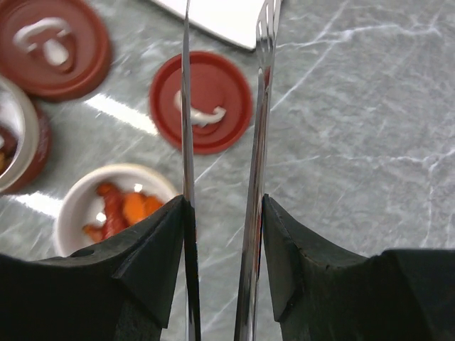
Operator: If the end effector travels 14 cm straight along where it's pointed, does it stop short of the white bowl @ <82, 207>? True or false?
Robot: False.
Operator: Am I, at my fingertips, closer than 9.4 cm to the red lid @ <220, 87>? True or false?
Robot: False.
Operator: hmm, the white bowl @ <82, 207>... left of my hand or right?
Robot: Left.
